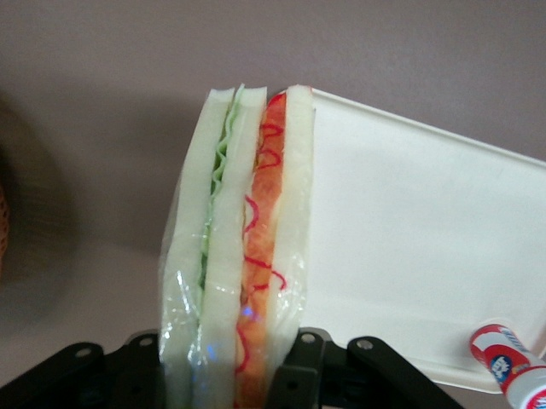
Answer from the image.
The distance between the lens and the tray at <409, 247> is 33.5 centimeters.
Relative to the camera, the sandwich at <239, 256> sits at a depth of 10.6 centimeters.
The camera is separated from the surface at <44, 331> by 35.3 centimeters.
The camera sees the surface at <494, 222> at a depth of 33.1 centimeters.
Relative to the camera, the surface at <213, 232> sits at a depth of 11.0 centimeters.
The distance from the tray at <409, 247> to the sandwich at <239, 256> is 27.4 centimeters.
